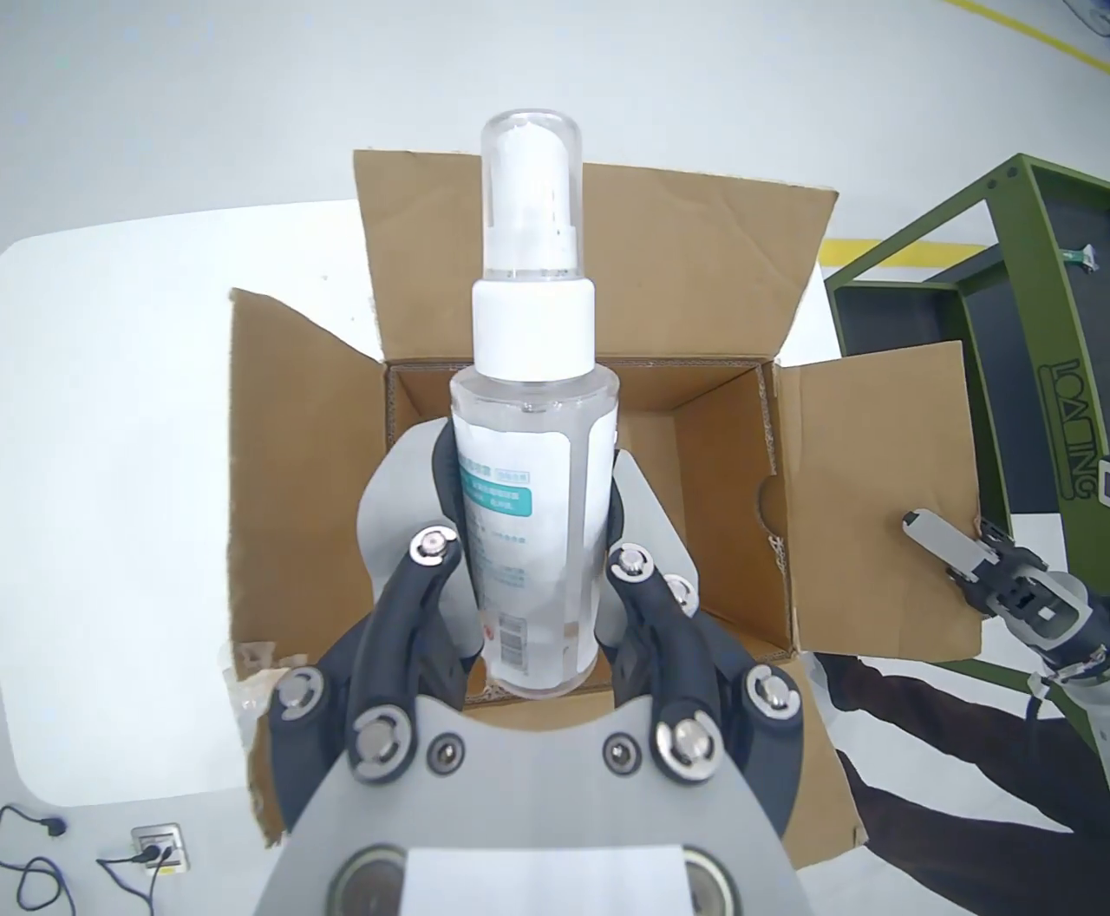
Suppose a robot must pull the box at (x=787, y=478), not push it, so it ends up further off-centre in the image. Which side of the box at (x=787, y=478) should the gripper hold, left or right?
right
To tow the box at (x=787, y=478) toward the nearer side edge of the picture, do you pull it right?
yes
